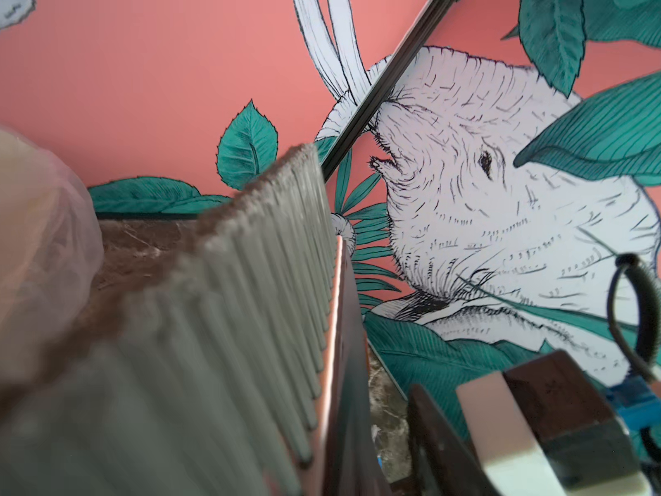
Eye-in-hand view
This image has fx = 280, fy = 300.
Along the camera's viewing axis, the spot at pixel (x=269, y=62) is 52 centimetres out.
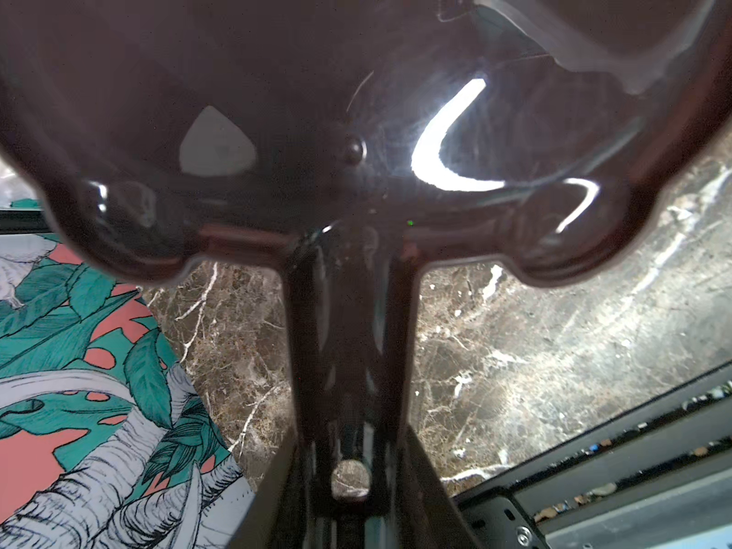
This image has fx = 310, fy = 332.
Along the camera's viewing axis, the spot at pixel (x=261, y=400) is 45 centimetres out.
